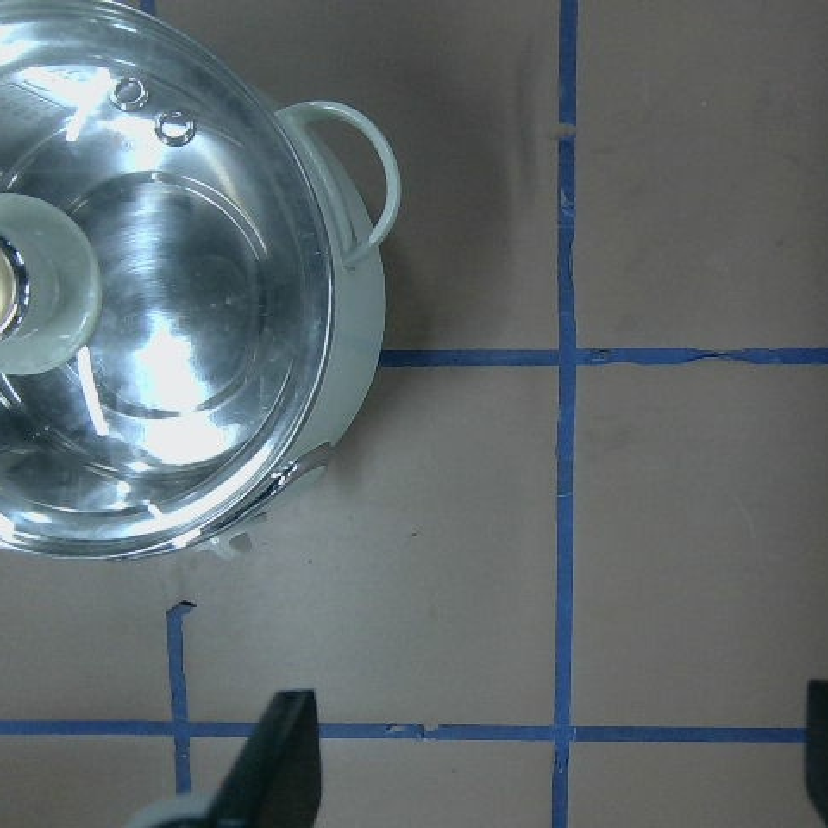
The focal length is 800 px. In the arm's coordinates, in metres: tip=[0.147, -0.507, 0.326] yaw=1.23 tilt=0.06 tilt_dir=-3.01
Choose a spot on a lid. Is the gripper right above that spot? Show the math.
Lid: pixel (138, 306)
Going straight down, the gripper lands at: (533, 477)
Gap right in the picture ≈ -0.196 m
Gap up in the picture ≈ 0.103 m
Picture right, in the arm's axes = (cos(yaw), sin(yaw)) = (cos(1.23), sin(1.23)) = (0.334, 0.942)
Picture up, in the arm's axes = (-sin(yaw), cos(yaw)) = (-0.942, 0.334)
Move = gap right · picture right + gap up · picture up = -0.196 · (0.334, 0.942) + 0.103 · (-0.942, 0.334) = (-0.162, -0.150) m
Target = tip + move = (0.147, -0.507) + (-0.162, -0.150) = (-0.015, -0.657) m
Length of the move = √((-0.162)² + (-0.150)²) = 0.221 m
Lined up (within 0.02 m)? 0.221 ≥ 0.02, so no
